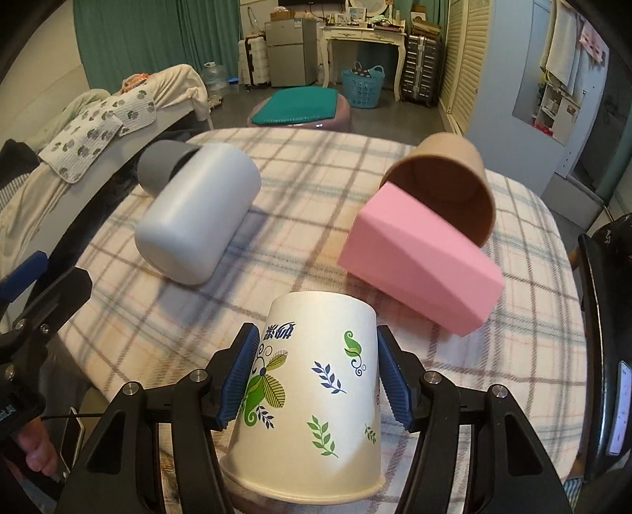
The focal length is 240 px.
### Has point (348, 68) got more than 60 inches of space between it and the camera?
yes

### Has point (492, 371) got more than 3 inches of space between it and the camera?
yes

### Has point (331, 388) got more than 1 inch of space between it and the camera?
yes

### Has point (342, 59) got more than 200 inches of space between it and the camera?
no

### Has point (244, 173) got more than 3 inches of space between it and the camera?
yes

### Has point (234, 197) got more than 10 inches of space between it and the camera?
no

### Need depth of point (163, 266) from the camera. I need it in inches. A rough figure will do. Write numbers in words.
six inches

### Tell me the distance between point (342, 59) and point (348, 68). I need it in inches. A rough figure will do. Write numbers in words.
five inches

